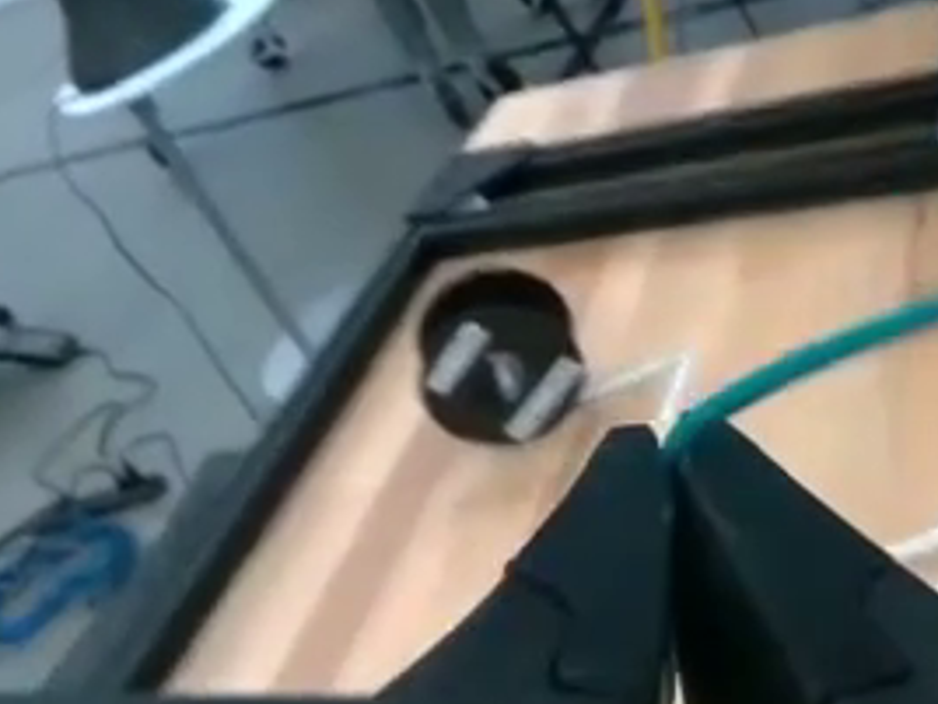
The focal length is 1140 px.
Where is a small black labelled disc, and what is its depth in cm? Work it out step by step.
Location: (505, 369)
Opposite edges: (502, 271), (502, 443)
Apparent size = 443 - 271 = 172 px
True size ≈ 7.1 cm
Distance = focal length × true size / apparent size = 1140 × 7.1 / 172 = 47.1 cm
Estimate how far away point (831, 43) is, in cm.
64.4
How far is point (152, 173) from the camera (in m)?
3.313
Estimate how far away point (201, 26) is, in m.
1.735
